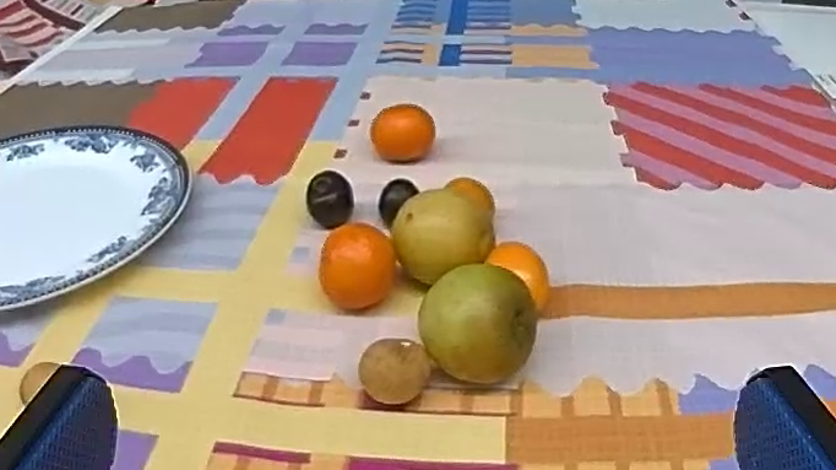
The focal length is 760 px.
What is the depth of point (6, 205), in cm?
43.1
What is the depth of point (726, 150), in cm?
48.9
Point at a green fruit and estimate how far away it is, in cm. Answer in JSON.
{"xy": [478, 318], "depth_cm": 28.6}
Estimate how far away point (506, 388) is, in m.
0.303
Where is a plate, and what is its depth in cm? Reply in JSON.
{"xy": [22, 219], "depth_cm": 41.9}
